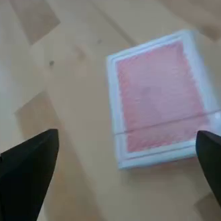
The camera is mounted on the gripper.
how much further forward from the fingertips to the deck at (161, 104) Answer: Roughly 54 mm.
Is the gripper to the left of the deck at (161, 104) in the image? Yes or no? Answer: yes
